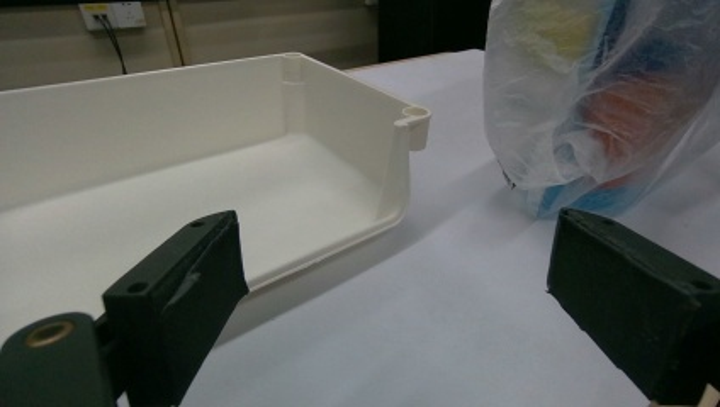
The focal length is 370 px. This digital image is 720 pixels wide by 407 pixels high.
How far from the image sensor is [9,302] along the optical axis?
0.21 metres

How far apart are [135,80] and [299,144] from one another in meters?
0.15

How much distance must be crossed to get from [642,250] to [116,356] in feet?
0.33

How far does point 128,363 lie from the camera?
64 mm

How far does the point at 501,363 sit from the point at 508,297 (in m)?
0.05

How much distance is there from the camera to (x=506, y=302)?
22.3cm

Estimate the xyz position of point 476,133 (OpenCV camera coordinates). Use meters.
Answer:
(0.132, -0.081, 0.420)

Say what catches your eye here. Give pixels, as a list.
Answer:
- bag (596, 94)

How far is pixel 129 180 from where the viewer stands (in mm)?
311

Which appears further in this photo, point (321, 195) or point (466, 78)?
point (466, 78)

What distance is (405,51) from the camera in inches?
60.27

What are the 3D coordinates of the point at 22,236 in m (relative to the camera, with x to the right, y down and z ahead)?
(-0.233, 0.023, 0.252)

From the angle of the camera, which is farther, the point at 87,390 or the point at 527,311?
the point at 527,311

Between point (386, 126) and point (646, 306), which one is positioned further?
point (386, 126)

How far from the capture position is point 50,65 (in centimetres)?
115.0

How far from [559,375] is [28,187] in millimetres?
376

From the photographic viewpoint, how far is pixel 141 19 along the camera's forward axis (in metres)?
1.21

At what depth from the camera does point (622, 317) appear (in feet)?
0.24
